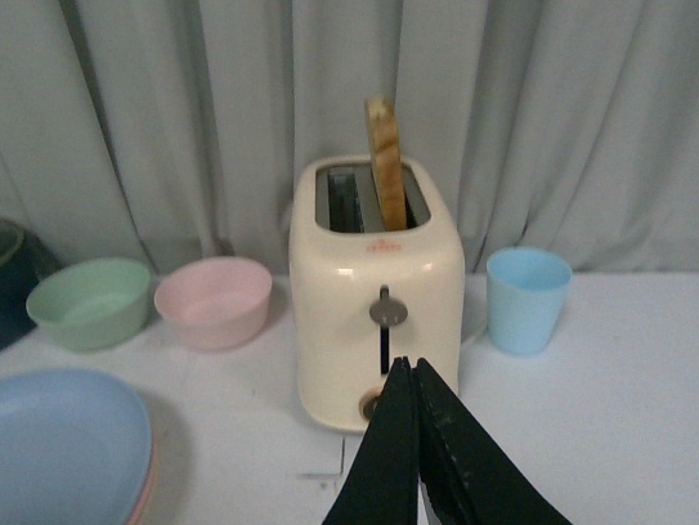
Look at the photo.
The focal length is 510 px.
how far away is the spot at pixel (200,67) from the camera in this shot
Answer in centimeters. Just the number. Answer: 47.0
depth from camera for the spot at pixel (131,432)
Answer in centimeters. Just the number. Answer: 38.0
So how far away from us is the spot at pixel (621,425) in this picture? Answer in centimeters. Just the number. Answer: 41.9
How far off is the spot at pixel (200,67) from the spot at pixel (621,425)? Answer in centimeters. Just the number. Answer: 48.1
Camera distance of the spot at pixel (698,269)? Answer in centimeters. Just the number. Answer: 59.9
